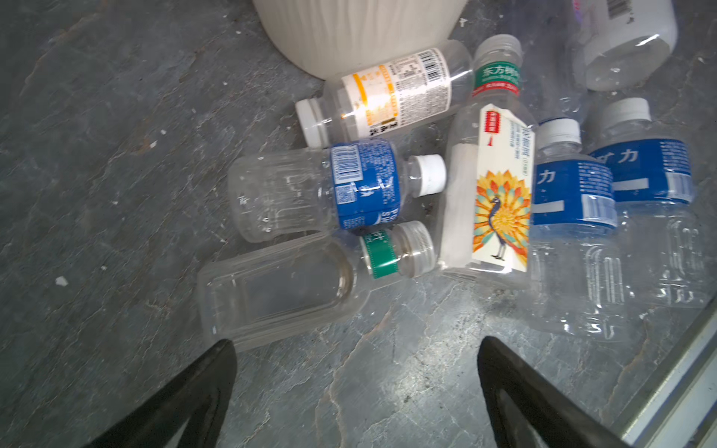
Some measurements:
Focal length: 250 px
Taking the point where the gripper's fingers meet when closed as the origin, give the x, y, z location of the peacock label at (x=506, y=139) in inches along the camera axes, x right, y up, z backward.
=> (4.3, 4.0, -3.5)
